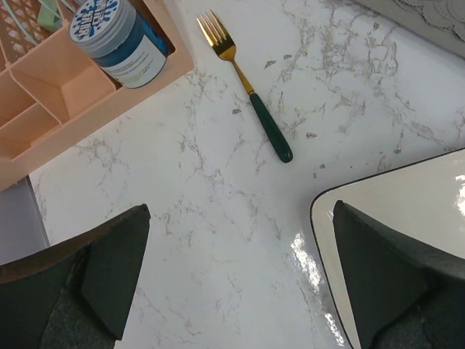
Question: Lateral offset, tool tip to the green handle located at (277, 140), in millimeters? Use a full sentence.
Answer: The horizontal offset in the image from the tool tip to the green handle located at (277, 140) is 36 millimeters right.

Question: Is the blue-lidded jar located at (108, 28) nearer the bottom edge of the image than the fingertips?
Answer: No.

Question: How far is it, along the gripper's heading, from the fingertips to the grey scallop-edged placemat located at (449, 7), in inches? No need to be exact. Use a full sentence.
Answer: The approach depth from the fingertips to the grey scallop-edged placemat located at (449, 7) is about 9 inches.

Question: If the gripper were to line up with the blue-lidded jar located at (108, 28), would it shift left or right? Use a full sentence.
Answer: To center on the blue-lidded jar located at (108, 28), the arm must translate left.

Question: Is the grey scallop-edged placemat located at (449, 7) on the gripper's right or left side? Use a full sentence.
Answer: To line up with the grey scallop-edged placemat located at (449, 7), the gripper must shift right.

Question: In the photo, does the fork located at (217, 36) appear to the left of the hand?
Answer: Yes

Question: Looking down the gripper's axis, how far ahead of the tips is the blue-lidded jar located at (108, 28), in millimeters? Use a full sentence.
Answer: Along the gripper's pointing direction, the blue-lidded jar located at (108, 28) lies ahead of the fingertips by 188 millimeters.

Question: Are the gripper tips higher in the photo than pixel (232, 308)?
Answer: Yes.

